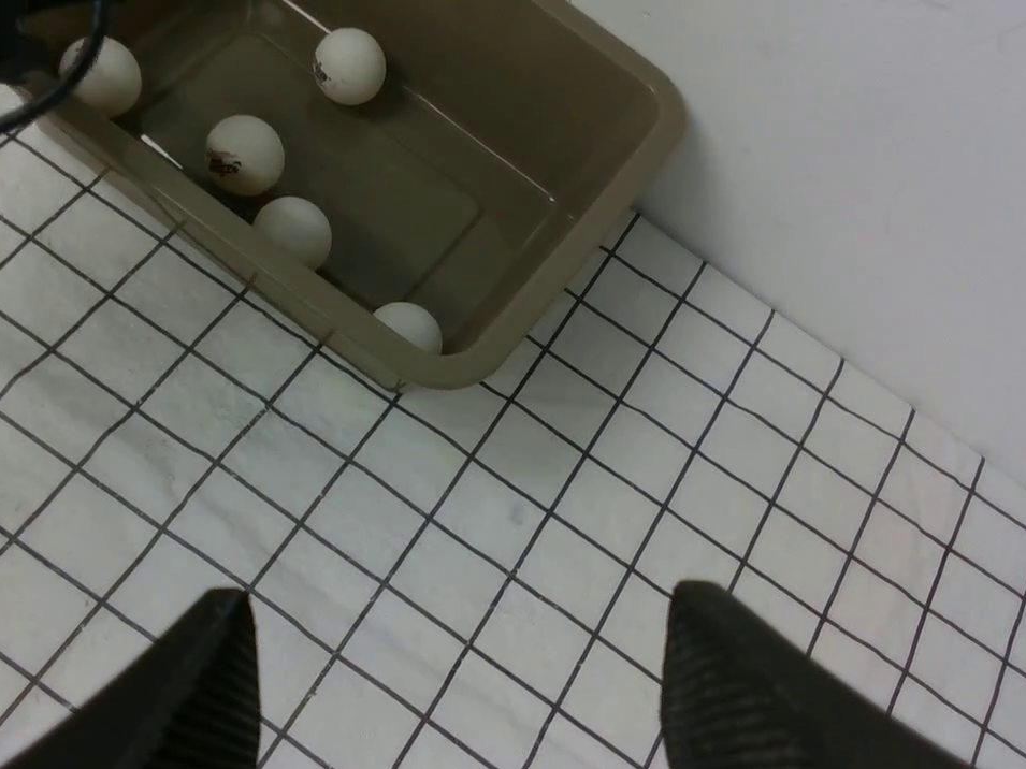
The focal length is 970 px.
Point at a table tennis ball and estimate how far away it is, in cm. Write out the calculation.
Position in the image: (350, 60)
Edge pixels: (314, 67), (386, 67)
Span in pixels = 386 - 314 = 72 px
Real span ≈ 4.0 cm
Depth = focal length * real span / span in pixels = 970 * 4.0 / 72 = 53.9 cm
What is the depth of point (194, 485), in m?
0.456
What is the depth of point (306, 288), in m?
0.406
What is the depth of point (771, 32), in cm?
46.1
